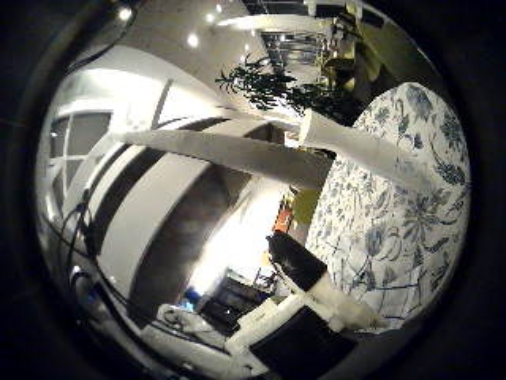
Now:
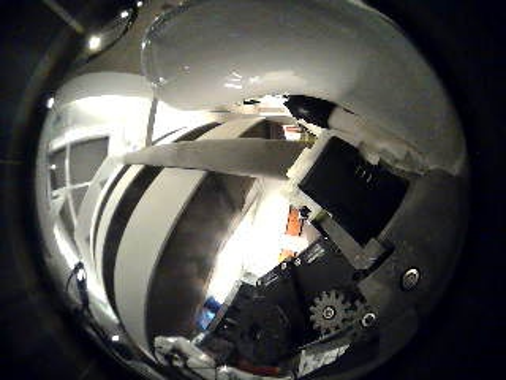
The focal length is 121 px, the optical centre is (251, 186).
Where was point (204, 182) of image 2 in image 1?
[206, 174]
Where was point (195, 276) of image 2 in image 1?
[183, 261]
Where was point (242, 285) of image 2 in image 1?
[225, 278]
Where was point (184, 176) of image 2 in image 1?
[187, 164]
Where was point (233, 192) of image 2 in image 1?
[230, 187]
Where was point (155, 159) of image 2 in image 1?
[159, 142]
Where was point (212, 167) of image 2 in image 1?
[217, 160]
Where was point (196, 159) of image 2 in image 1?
[202, 149]
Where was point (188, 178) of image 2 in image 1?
[192, 166]
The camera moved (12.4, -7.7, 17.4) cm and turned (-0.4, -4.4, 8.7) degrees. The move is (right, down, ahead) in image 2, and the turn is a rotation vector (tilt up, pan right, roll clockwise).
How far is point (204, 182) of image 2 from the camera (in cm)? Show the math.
In image 1: (206, 174)
Lens distortion: small
With the camera's turn undone = (206, 174) rotated by (0.4, 4.4, -8.7) degrees = (215, 180)
Shift in x = 215 - 204 = 11 px
Pixels from centre = 215 - 251 = -36 px
Depth = (focal length * move right - pixels from centre * move ahead) / shift = (121 * 12.4 - (-36) * 17.4) / 11 = (1500.4 - (-626.4)) / 11 = 2126.8 / 11 = 193.3 cm
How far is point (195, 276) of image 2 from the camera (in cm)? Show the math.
In image 1: (183, 261)
Lens distortion: too large to triangulate
Depth ~ 195.3 cm
